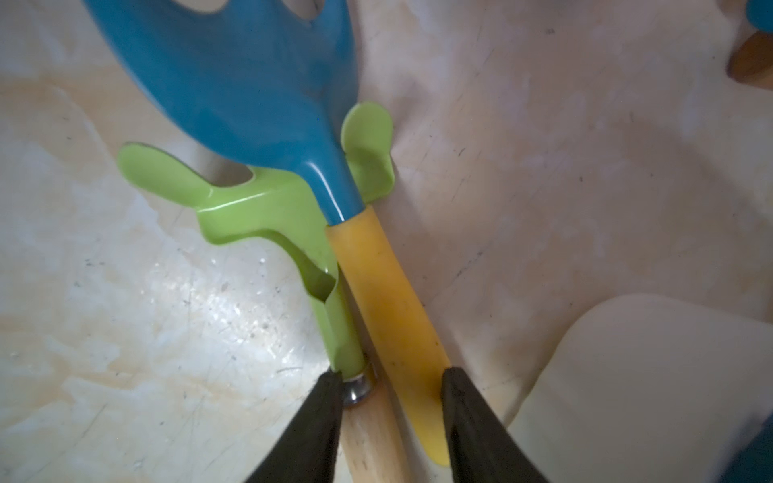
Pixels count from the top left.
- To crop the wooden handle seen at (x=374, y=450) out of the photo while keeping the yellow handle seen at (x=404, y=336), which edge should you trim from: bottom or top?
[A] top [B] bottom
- [B]
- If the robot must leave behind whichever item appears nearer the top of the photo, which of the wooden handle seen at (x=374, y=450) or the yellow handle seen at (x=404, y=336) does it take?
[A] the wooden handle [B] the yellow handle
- [A]
